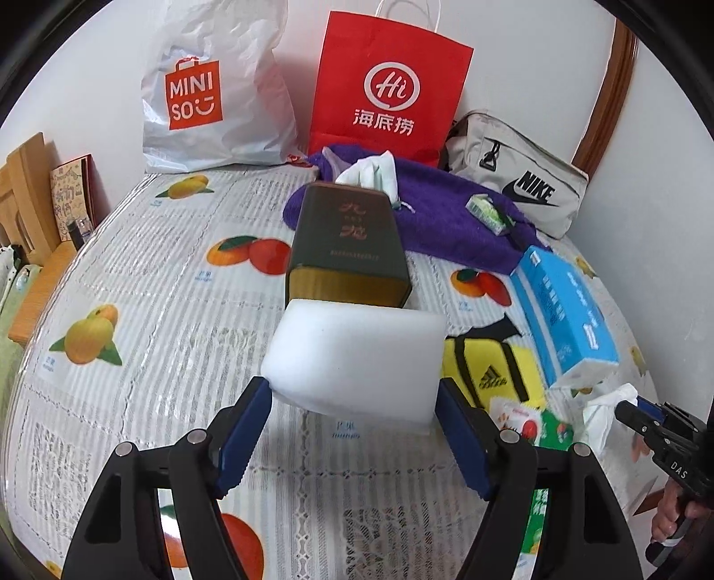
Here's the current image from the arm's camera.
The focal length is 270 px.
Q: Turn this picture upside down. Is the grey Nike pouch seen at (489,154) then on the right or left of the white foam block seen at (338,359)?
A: left
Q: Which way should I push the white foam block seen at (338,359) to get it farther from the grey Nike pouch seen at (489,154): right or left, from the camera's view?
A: left
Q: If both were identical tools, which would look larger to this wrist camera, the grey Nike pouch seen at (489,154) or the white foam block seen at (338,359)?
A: the white foam block
